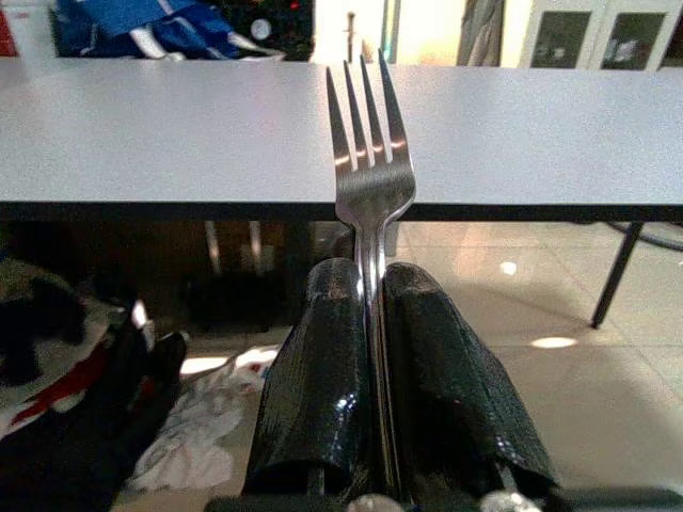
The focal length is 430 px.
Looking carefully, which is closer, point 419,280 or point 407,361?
point 407,361

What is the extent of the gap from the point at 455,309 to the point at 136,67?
972 millimetres

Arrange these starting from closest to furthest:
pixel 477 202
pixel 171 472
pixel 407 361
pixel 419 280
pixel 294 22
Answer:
pixel 407 361 < pixel 419 280 < pixel 477 202 < pixel 171 472 < pixel 294 22

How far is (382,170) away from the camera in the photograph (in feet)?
0.40

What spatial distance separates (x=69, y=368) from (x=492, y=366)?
0.97 metres

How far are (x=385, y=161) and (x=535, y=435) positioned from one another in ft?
0.27

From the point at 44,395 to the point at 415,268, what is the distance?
0.92 m

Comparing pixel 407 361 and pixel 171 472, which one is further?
pixel 171 472

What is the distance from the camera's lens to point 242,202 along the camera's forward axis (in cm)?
30.5

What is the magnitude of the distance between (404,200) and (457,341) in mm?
59

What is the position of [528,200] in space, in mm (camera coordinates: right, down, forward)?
(136, -39, 318)

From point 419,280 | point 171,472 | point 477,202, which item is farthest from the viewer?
point 171,472

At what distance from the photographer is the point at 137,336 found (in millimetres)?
945

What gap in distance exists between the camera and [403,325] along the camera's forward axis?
7.3 centimetres

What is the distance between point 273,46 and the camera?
3.933 ft

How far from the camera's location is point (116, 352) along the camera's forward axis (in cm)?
89.4

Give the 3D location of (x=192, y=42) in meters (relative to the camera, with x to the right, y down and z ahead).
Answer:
(-0.351, -0.494, 1.009)

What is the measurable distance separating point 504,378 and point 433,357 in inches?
0.46

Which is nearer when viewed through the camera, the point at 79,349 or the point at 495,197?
the point at 495,197

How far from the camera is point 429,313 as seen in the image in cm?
7.3

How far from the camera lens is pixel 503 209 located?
1.033 ft

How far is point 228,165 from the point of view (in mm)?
361

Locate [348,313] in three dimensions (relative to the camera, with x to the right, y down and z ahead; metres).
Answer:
(0.001, 0.010, 0.075)
